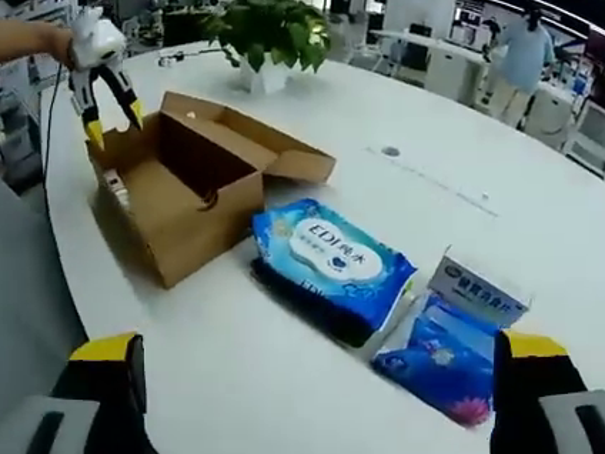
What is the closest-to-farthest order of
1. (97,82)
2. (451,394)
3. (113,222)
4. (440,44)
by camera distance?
(451,394)
(113,222)
(97,82)
(440,44)

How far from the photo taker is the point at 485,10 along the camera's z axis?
13.398 feet

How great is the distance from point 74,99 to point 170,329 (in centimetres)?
33.6

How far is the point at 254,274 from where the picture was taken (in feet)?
1.128

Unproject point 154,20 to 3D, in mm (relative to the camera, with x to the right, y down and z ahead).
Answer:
(-3158, -4180, 4592)

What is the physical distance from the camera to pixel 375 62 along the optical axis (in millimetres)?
2590

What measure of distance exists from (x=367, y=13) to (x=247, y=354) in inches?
251.98

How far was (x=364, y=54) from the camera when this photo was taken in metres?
2.613

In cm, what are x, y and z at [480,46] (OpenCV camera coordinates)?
(304.7, -307.9, 381.9)

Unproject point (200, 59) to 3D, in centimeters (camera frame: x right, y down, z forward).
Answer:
(-48.5, -76.5, 117.9)

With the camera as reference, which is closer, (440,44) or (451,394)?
(451,394)

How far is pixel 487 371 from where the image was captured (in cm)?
19.9

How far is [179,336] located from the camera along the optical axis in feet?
0.909

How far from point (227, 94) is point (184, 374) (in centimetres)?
75.8

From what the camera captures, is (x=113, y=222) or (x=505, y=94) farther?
(x=505, y=94)

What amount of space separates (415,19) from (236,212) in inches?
222.35

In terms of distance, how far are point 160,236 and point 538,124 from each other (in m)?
3.068

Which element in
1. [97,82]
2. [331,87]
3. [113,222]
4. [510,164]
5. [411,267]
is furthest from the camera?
[97,82]

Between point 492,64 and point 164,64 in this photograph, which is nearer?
point 164,64

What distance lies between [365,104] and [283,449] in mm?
802

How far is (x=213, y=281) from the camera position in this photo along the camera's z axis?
33.2cm

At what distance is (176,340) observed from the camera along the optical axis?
273 millimetres

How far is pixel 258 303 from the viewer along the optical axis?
1.036 ft
